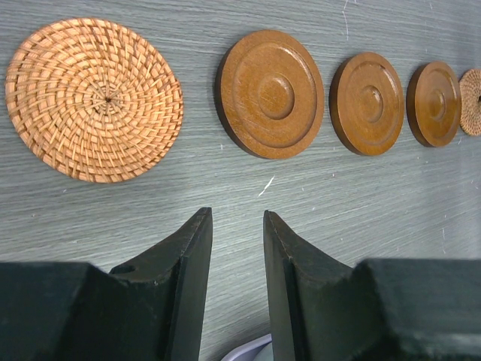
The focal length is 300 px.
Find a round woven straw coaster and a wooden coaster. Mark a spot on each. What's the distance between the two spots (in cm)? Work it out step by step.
Round woven straw coaster: pixel (95, 105), depth ~ 19.1 cm
Wooden coaster: pixel (269, 89), depth ~ 25.3 cm
Difference across the image ~ 12.3 cm
Depth difference = 25.3 - 19.1 = 6.2 cm
Distance = sqrt(difference across the image**2 + depth difference**2) = sqrt(12.3**2 + 6.2**2) = 13.8 cm
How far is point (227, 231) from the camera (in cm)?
24.9
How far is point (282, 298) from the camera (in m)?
0.08
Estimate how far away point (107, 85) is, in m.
0.19
